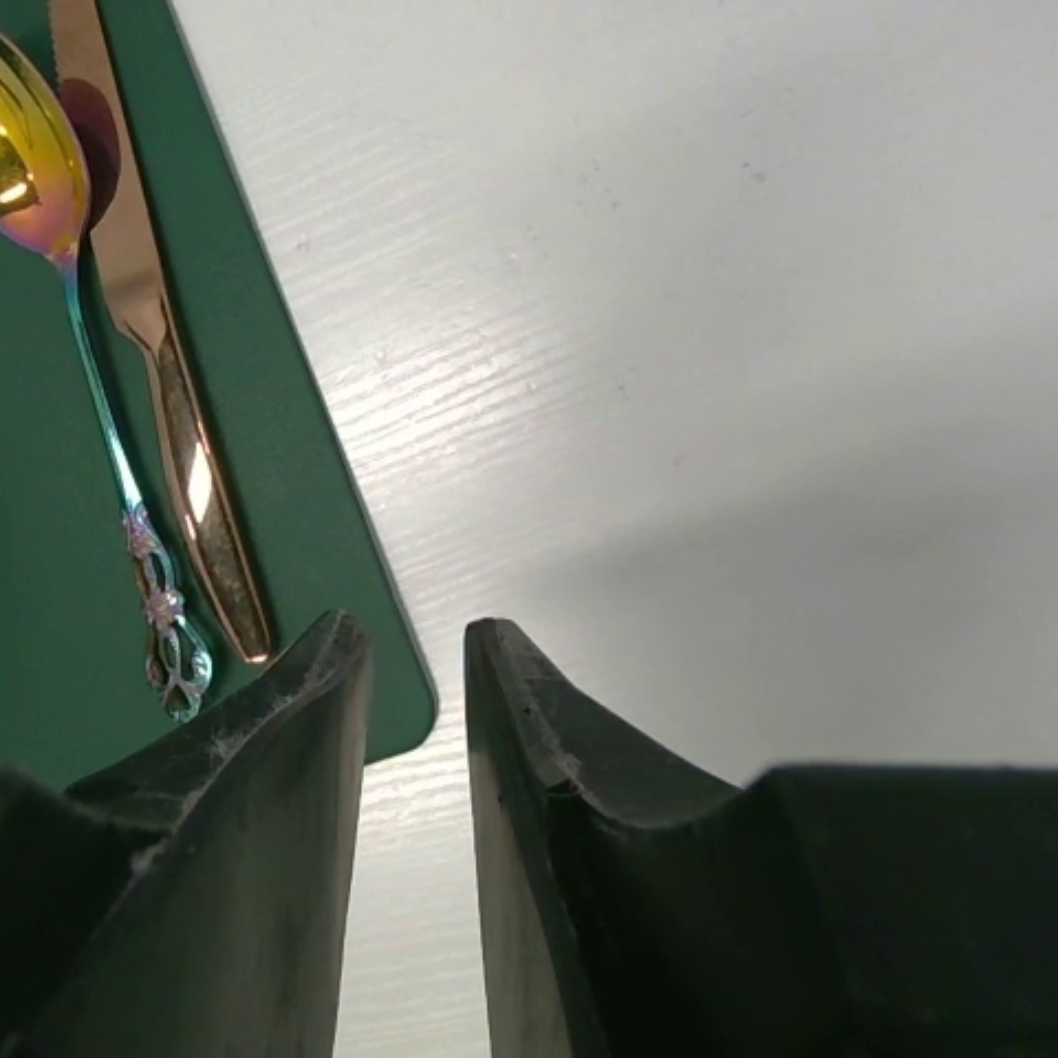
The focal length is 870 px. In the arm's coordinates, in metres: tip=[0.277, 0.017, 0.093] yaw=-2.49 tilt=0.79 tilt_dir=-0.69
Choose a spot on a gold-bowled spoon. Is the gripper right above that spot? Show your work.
Gold-bowled spoon: at (7, 120)
Spot straight below the gripper: (490, 558)
Offset right in the image ~ -0.122 m
Offset up in the image ~ 0.113 m
Image right, in the arm's axes = (cos(yaw), sin(yaw)) = (cos(-2.49), sin(-2.49)) = (-0.795, -0.606)
Image up, in the arm's axes = (-sin(yaw), cos(yaw)) = (0.606, -0.795)
Move = offset right * image right + offset up * image up = -0.122 * (-0.795, -0.606) + 0.113 * (0.606, -0.795) = (0.165, -0.016) m
Goal = tip + move = (0.277, 0.017) + (0.165, -0.016) = (0.442, 0.001) m
Distance to move = sqrt(0.165**2 + (-0.016)**2) = 0.166 m
Lined up (within 0.02 m)? 0.166 >= 0.02, so no
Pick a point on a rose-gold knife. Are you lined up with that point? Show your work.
Rose-gold knife: at (157, 375)
Spot straight below the gripper: (490, 558)
Offset right in the image ~ -0.094 m
Offset up in the image ~ 0.049 m
Image right, in the arm's axes = (cos(yaw), sin(yaw)) = (cos(-2.49), sin(-2.49)) = (-0.795, -0.606)
Image up, in the arm's axes = (-sin(yaw), cos(yaw)) = (0.606, -0.795)
Move = offset right * image right + offset up * image up = -0.094 * (-0.795, -0.606) + 0.049 * (0.606, -0.795) = (0.104, 0.018) m
Goal = tip + move = (0.277, 0.017) + (0.104, 0.018) = (0.381, 0.035) m
Distance to move = sqrt(0.104**2 + 0.018**2) = 0.106 m
Lined up (within 0.02 m)? 0.106 >= 0.02, so no
